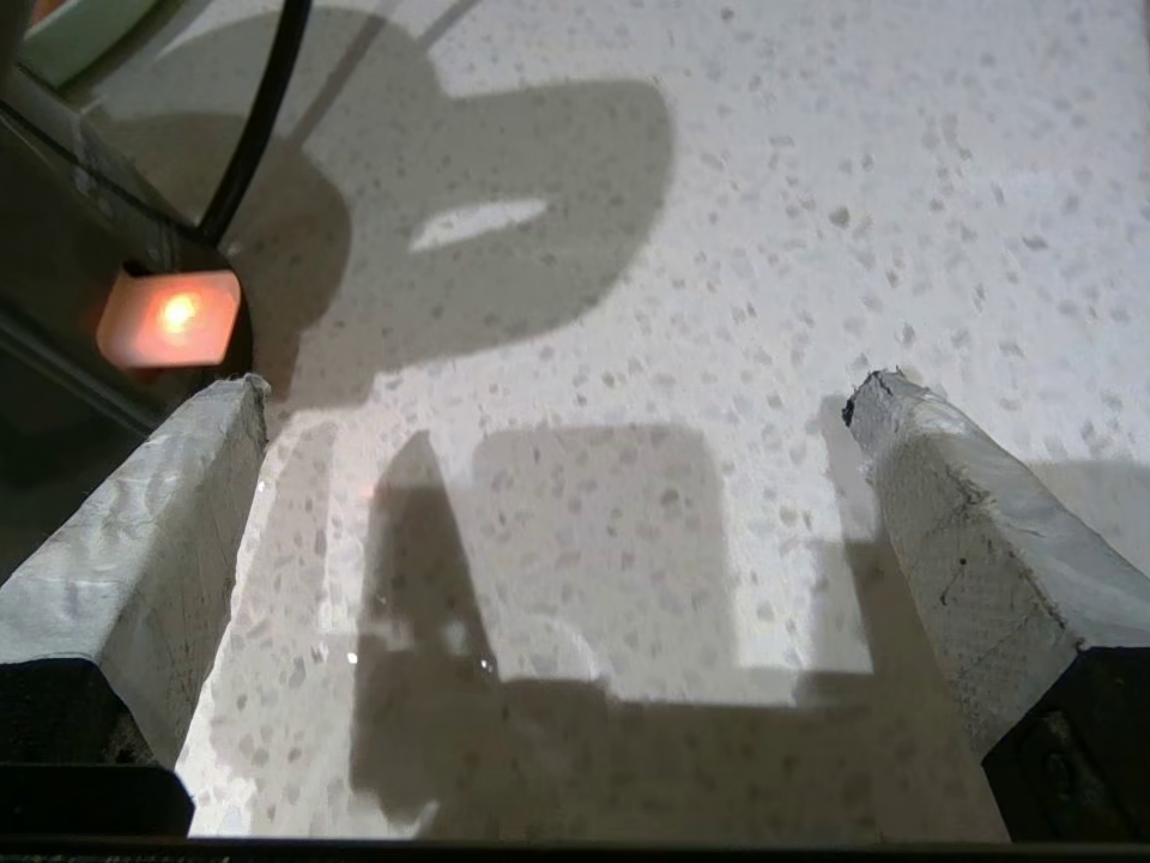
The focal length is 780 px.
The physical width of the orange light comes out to 1.0 in.
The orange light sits 5.6 in from the camera.
